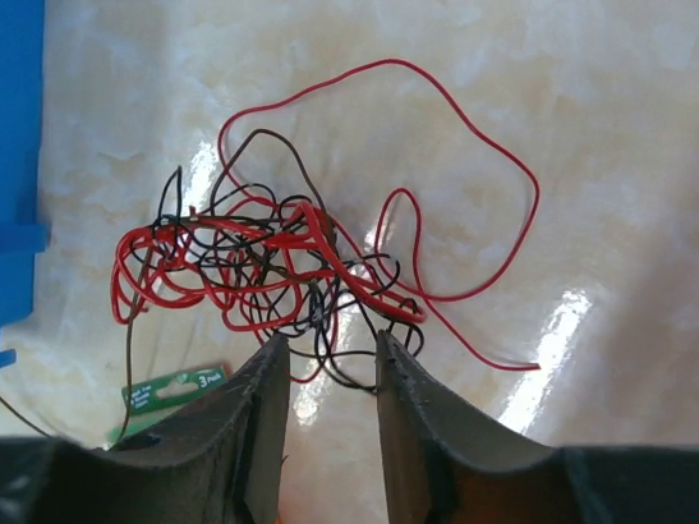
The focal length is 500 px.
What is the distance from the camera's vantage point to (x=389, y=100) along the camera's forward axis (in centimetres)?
23.2

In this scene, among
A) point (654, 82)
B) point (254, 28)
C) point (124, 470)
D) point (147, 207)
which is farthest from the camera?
point (147, 207)

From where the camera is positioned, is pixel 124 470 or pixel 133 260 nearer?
pixel 124 470

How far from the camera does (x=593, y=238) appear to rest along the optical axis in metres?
0.22

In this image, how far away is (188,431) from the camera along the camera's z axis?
77 mm

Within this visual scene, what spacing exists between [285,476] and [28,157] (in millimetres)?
217

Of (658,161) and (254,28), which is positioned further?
(254,28)

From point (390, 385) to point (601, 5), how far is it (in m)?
0.20

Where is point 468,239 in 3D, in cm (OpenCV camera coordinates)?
(5.5, -1.0, 23.2)

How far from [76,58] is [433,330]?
0.23 metres

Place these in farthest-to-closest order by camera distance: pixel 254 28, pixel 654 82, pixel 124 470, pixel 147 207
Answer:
pixel 147 207
pixel 254 28
pixel 654 82
pixel 124 470

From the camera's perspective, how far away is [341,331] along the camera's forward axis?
0.25 metres

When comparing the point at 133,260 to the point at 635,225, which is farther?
the point at 133,260

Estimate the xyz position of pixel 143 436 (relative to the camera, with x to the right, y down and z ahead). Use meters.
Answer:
(-0.031, 0.026, 0.075)

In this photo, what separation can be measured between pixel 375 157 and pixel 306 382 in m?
0.12

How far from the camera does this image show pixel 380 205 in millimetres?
238

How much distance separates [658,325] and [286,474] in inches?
7.69

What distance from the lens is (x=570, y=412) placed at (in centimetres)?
23.1

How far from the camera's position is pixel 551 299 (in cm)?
22.7

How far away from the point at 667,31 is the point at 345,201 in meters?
0.15

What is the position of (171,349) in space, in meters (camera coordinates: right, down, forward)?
(-0.096, 0.047, 0.269)

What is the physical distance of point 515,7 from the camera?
0.715 feet

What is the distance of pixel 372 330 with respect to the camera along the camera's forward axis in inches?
9.64
